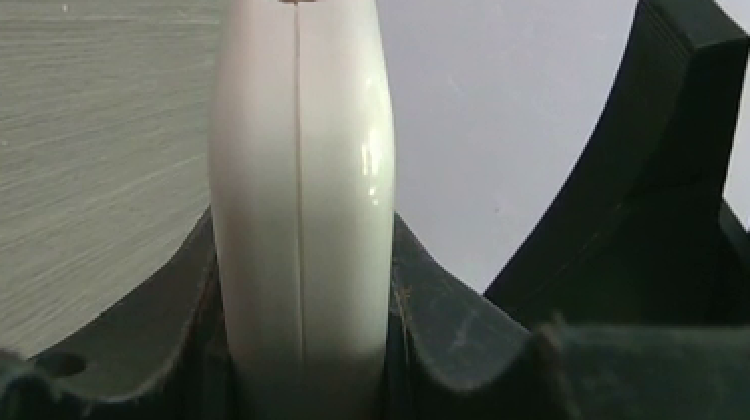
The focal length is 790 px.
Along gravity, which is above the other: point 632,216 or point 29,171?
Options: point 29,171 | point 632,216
point 632,216
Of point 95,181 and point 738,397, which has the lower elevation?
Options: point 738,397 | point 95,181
point 95,181
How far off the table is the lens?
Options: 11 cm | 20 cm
20 cm
